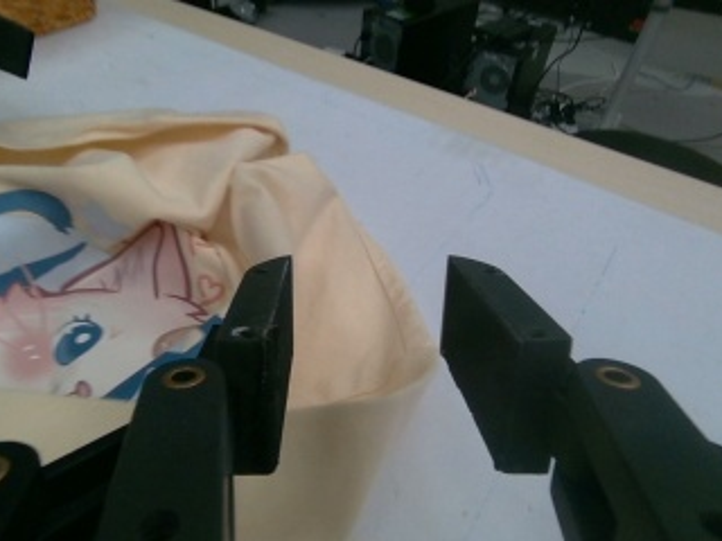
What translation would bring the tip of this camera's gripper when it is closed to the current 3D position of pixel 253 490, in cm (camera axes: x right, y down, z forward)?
(-3.4, 6.3, 3.8)

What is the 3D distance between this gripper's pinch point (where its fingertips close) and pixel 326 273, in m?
0.106

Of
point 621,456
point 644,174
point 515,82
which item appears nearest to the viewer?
point 621,456

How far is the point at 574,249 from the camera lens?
26.2 centimetres

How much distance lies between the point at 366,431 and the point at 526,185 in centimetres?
19.1

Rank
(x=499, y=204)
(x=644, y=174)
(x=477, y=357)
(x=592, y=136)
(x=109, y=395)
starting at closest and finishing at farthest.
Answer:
(x=477, y=357), (x=109, y=395), (x=499, y=204), (x=644, y=174), (x=592, y=136)

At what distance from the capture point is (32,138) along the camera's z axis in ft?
0.710

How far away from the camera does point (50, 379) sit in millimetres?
181

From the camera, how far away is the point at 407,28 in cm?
141.3

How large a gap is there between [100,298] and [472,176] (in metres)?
0.216

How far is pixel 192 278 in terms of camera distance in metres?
0.214

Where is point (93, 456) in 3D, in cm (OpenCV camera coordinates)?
(-3.5, 2.4, 6.1)

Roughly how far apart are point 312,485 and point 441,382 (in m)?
0.065

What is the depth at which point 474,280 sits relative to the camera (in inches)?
3.65

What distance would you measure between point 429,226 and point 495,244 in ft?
0.113

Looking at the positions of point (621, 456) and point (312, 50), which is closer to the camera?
point (621, 456)

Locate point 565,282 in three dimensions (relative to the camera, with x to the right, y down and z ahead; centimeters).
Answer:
(9.7, 0.6, 24.3)

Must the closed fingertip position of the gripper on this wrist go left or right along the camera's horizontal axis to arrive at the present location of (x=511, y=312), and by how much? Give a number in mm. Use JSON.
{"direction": "right", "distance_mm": 24}

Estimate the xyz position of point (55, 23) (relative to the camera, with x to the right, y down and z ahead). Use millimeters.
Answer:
(-278, -225, 423)

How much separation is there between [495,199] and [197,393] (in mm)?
249

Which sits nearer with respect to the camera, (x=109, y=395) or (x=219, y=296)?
(x=109, y=395)

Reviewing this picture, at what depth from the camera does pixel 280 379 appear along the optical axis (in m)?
0.081

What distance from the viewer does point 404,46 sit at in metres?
1.453

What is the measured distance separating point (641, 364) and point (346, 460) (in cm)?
13.2

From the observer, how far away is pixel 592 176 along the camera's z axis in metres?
0.336

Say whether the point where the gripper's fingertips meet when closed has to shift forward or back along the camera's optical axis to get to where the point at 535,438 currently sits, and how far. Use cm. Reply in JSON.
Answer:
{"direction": "back", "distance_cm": 3.5}

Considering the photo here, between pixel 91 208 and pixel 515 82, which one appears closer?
pixel 91 208
